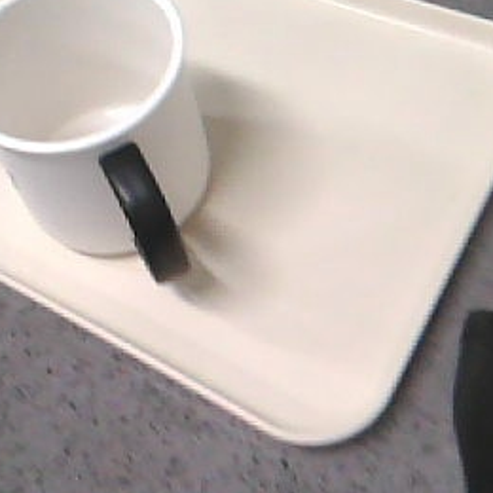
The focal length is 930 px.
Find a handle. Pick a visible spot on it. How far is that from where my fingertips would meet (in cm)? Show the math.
Where the fingertips would meet: at (230, 395), depth: about 11.7 cm
Handle: at (139, 194), depth: about 33.6 cm
Forward = object depth - fingertip depth = 33.6 - 11.7 = 21.9 cm
Right of the fingertips: about -2.7 cm
Down from the fingertips: about -1.2 cm
Total distance = sqrt(forward^2 + right^2 + down^2) = sqrt(21.9^2 + (-2.7)^2 + (-1.2)^2) = 22.1 cm
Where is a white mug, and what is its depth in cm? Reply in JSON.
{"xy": [71, 84], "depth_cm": 43.3}
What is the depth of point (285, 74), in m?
0.459
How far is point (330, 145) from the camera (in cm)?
42.8
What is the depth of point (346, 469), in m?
0.340
